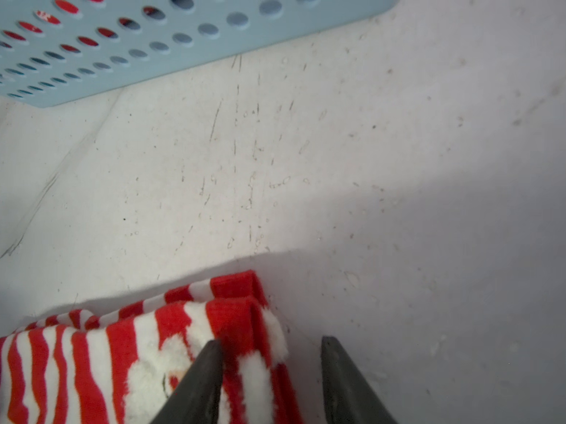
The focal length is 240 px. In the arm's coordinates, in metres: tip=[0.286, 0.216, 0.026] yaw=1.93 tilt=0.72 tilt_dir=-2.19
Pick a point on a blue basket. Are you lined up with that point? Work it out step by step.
Blue basket: pixel (43, 52)
Where the gripper would land, going straight down: (271, 352)
Error right in the image ≈ -0.123 m
Error up in the image ≈ 0.136 m
Image right, in the arm's axes = (cos(yaw), sin(yaw)) = (cos(1.93), sin(1.93)) = (-0.352, 0.936)
Image up, in the arm's axes = (-sin(yaw), cos(yaw)) = (-0.936, -0.352)
Move = error right × image right + error up × image up = -0.123 × (-0.352, 0.936) + 0.136 × (-0.936, -0.352) = (-0.084, -0.163) m
New position = tip + move = (0.286, 0.216) + (-0.084, -0.163) = (0.202, 0.053) m
Length of the move = √((-0.084)² + (-0.163)²) = 0.183 m
Lined up (within 0.02 m)? 0.183 ≥ 0.02, so no
